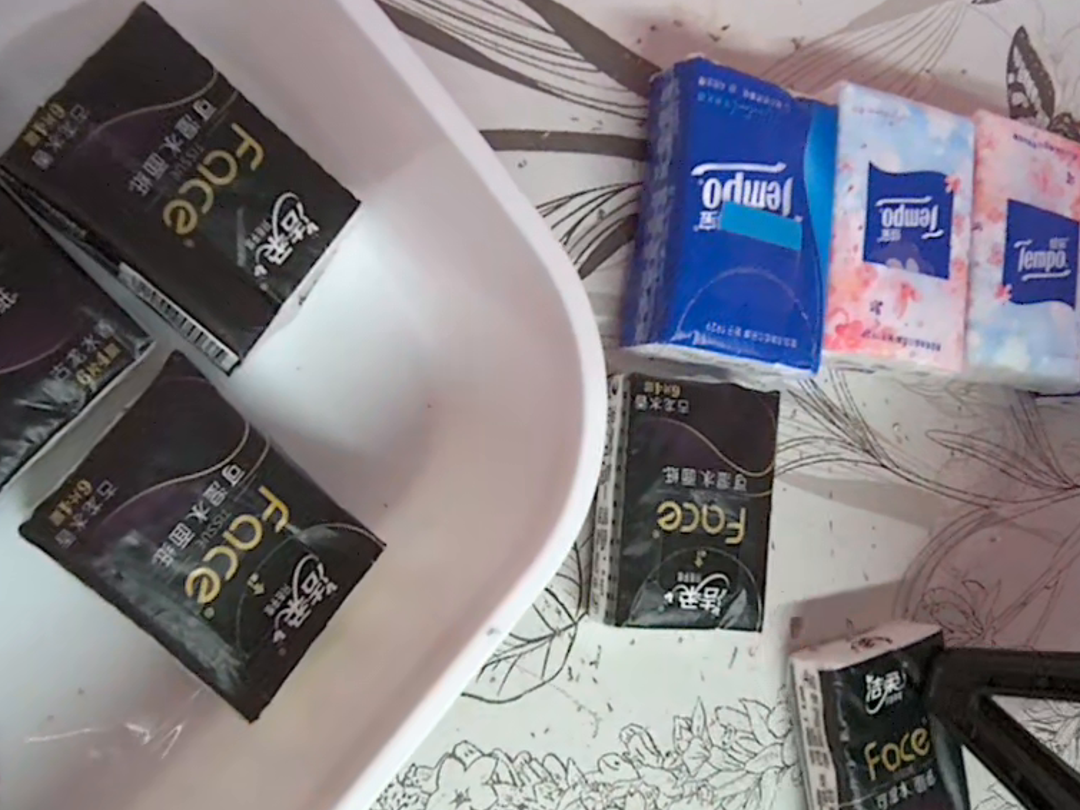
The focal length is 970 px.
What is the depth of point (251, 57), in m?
0.212
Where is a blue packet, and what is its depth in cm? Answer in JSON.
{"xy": [728, 282], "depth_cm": 25.0}
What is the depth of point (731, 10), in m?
0.289
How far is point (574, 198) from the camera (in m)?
0.267
